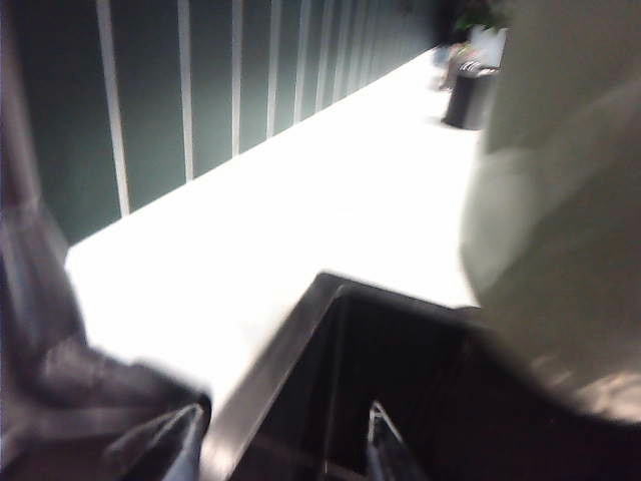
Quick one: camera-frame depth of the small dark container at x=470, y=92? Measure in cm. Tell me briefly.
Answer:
Roughly 85.4 cm.
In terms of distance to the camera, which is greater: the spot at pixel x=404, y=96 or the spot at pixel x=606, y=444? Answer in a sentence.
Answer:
That's the spot at pixel x=404, y=96.
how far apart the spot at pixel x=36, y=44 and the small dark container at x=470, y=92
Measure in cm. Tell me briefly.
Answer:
76.9 cm
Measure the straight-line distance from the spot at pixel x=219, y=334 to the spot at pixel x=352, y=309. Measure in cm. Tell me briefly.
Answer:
11.2 cm
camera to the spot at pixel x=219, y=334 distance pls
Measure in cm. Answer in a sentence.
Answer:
Its depth is about 32.0 cm.
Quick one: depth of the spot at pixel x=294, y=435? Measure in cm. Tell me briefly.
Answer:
Close to 33.9 cm.
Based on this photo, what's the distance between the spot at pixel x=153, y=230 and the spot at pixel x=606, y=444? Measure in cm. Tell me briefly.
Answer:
Around 38.8 cm.
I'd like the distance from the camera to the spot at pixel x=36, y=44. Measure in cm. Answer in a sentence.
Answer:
Its depth is about 23.0 cm.
